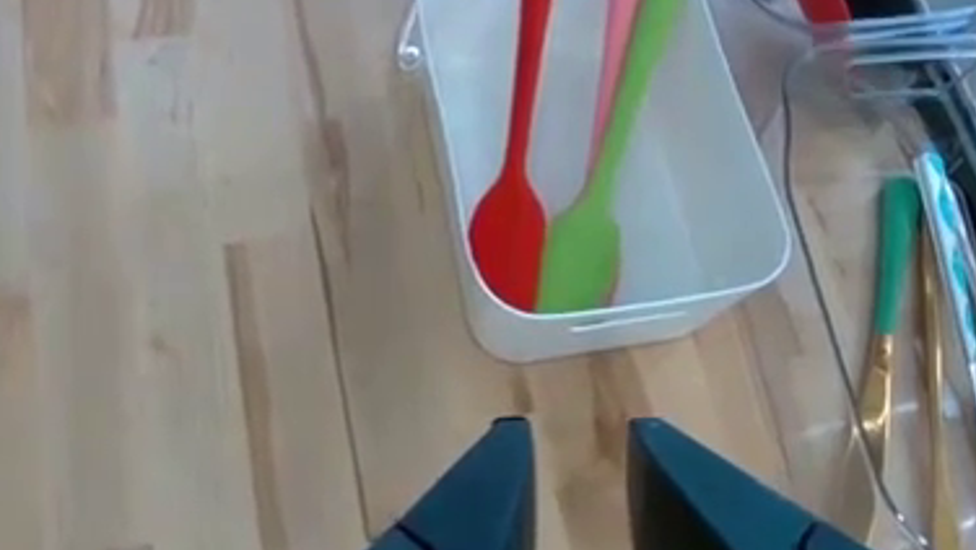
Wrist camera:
Measured only along the gripper's pointing direction, how far away from the fingertips is the red spoon at (507, 224) in cm? No need to be exact.
=> 30
Determine if the end effector, advanced 64 centimeters along its pointing direction, would still be short of the green-handled utensil at (582, 237). (Y/N)
=> N
If the gripper were to line up with the red spoon at (507, 224), would it shift left or right?
=> left
